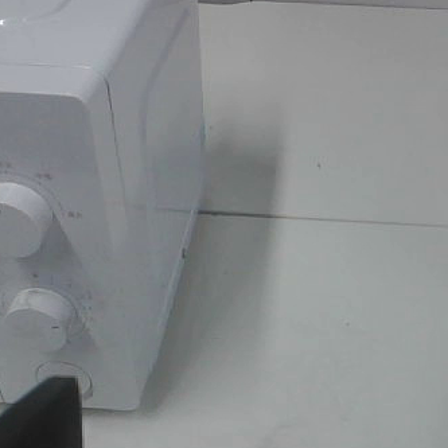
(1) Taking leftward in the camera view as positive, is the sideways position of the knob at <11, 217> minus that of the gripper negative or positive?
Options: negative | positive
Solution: positive
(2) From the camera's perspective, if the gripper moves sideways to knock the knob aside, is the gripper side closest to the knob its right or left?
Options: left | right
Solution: left
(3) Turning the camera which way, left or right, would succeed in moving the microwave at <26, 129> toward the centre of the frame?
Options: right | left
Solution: left
